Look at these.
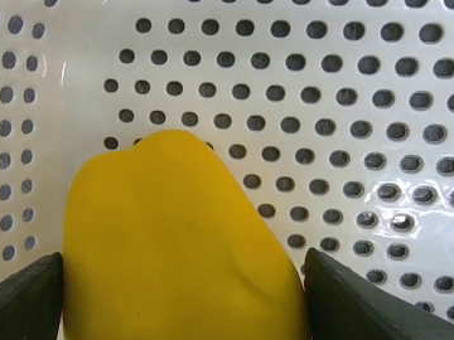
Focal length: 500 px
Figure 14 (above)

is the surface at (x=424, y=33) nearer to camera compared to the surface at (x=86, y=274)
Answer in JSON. {"result": false}
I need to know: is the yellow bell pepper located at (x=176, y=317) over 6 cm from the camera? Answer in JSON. {"result": true}
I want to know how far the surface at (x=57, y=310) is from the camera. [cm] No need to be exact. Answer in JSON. {"result_cm": 13}
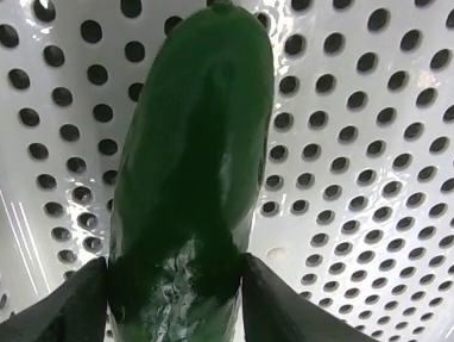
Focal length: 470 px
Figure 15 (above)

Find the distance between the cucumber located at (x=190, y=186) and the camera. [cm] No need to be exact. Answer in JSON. {"result_cm": 11}
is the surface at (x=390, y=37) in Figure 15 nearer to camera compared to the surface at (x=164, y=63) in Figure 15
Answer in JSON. {"result": false}
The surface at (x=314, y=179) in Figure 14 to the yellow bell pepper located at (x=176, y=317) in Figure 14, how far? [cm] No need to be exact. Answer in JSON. {"result_cm": 7}
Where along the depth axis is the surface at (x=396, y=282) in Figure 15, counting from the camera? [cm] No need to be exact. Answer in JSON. {"result_cm": 21}
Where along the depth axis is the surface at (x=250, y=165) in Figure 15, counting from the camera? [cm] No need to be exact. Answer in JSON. {"result_cm": 11}
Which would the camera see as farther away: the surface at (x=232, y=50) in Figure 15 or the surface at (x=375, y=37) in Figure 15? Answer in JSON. {"result": "surface at (x=375, y=37) in Figure 15"}
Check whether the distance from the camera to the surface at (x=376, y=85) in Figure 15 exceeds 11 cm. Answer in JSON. {"result": true}
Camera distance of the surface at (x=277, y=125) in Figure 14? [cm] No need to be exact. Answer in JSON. {"result_cm": 18}
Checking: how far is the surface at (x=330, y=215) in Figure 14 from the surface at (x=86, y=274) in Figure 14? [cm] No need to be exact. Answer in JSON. {"result_cm": 9}
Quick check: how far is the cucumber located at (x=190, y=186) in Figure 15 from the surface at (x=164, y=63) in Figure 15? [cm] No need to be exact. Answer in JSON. {"result_cm": 3}
